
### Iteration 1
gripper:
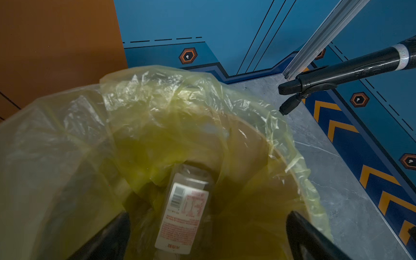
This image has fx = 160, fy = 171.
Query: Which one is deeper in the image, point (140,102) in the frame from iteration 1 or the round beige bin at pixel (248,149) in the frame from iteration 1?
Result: the round beige bin at pixel (248,149) in the frame from iteration 1
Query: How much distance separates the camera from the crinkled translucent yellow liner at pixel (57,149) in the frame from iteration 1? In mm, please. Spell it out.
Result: one hundred three millimetres

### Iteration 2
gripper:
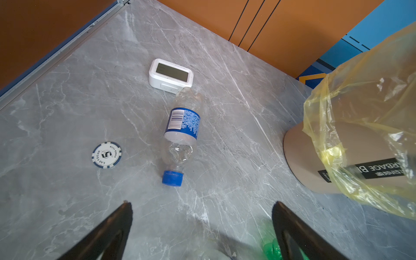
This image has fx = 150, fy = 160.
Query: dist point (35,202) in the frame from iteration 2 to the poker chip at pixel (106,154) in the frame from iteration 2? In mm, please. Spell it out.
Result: ninety-one millimetres
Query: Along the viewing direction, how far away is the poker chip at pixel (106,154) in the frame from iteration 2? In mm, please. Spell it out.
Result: two hundred thirty-one millimetres

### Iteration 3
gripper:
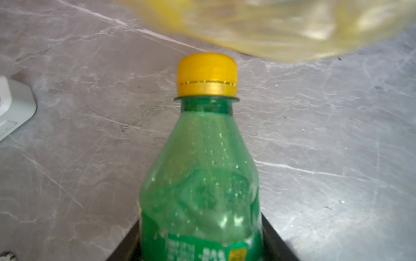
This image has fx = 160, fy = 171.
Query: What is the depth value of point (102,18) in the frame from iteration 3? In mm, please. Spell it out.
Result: two hundred fifteen millimetres

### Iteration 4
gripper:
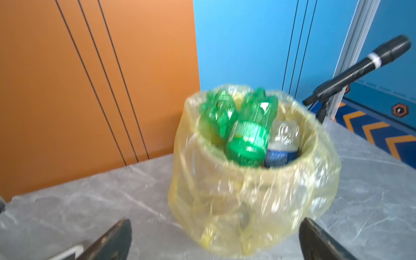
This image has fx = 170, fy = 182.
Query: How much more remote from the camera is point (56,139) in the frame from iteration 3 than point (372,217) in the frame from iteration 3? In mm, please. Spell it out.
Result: forty-nine millimetres
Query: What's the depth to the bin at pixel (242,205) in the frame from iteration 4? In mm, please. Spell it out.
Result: one hundred ninety millimetres
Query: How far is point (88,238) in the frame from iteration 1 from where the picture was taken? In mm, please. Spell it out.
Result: one hundred twenty-five millimetres
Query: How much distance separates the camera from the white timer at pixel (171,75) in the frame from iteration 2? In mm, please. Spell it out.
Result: three hundred three millimetres
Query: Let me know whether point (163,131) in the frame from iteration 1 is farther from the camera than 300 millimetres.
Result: nope
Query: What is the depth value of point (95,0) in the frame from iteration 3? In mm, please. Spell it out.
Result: two hundred twenty-one millimetres
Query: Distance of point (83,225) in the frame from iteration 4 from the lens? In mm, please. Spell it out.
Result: four hundred thirty-three millimetres
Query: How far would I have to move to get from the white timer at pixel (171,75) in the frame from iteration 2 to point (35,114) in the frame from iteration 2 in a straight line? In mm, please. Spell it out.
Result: two hundred twenty-four millimetres
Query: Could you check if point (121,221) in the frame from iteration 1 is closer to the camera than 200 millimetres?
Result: yep
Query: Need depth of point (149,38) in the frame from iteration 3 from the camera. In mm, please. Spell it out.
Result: two hundred one millimetres
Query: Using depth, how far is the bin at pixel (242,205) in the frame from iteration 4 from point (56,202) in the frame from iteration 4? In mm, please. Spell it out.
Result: five hundred forty-seven millimetres
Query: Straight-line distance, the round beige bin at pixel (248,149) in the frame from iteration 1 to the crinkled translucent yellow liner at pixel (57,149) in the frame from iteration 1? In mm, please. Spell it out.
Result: one hundred fifty-two millimetres
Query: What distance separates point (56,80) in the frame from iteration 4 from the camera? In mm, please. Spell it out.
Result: four hundred twenty-one millimetres
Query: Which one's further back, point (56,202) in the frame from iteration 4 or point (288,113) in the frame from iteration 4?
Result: point (56,202) in the frame from iteration 4
